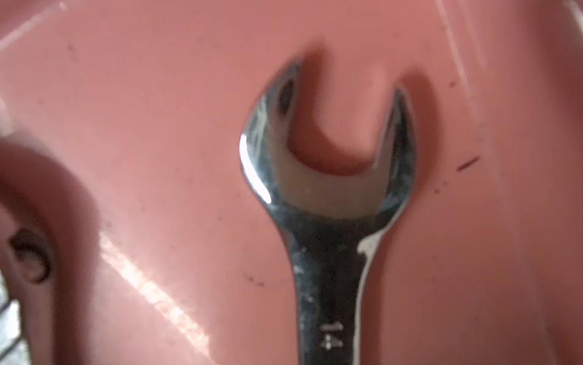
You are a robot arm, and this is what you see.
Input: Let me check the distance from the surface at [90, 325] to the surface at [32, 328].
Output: 10 millimeters
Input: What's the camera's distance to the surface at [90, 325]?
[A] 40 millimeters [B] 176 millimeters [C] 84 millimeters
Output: [C] 84 millimeters
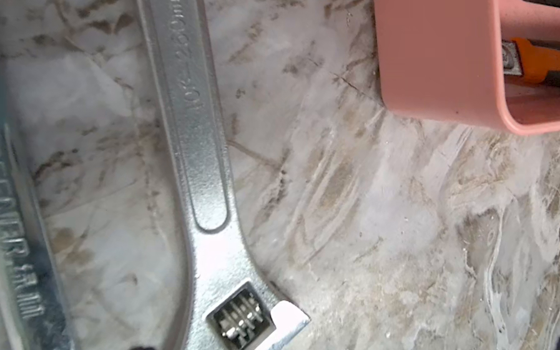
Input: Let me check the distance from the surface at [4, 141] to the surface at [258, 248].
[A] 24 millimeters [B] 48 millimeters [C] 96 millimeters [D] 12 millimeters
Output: [C] 96 millimeters
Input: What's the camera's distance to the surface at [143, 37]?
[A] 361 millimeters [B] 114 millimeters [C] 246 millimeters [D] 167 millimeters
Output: [D] 167 millimeters
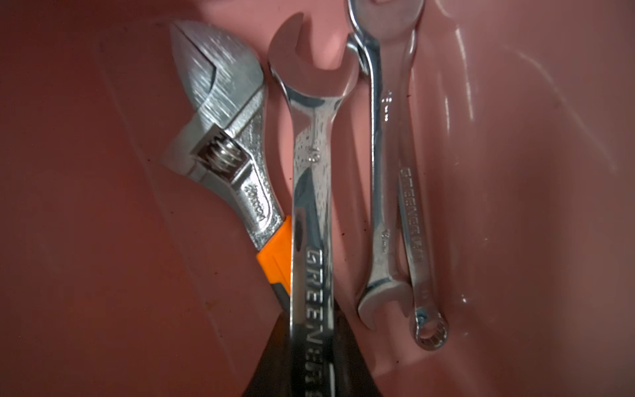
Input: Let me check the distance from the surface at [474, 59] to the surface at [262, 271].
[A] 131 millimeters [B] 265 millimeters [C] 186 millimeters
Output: [A] 131 millimeters
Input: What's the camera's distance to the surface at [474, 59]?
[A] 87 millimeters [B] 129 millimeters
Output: [A] 87 millimeters
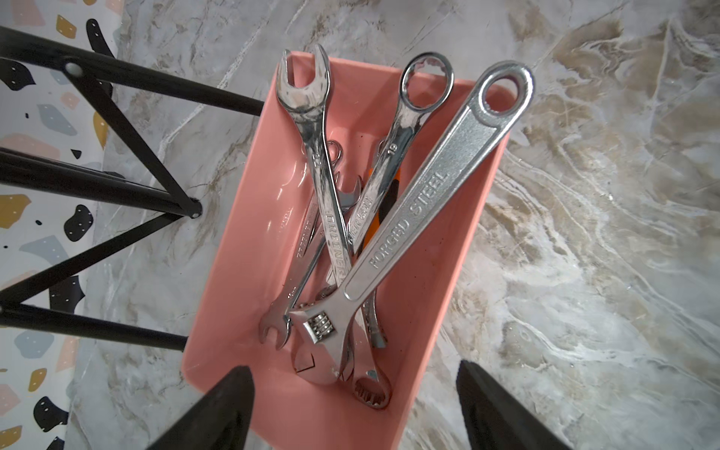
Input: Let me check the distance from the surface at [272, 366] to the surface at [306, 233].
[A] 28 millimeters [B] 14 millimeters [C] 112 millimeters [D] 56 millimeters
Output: [C] 112 millimeters
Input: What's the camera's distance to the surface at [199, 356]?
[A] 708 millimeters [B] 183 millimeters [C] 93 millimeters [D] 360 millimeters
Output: [B] 183 millimeters
